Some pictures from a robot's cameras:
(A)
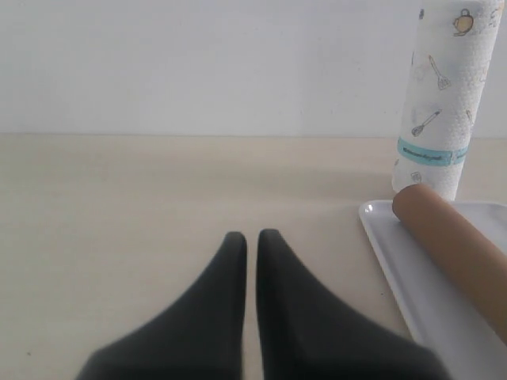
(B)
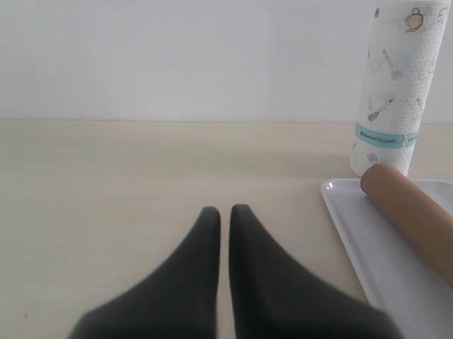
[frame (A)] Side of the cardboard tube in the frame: right.
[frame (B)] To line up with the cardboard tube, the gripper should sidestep right.
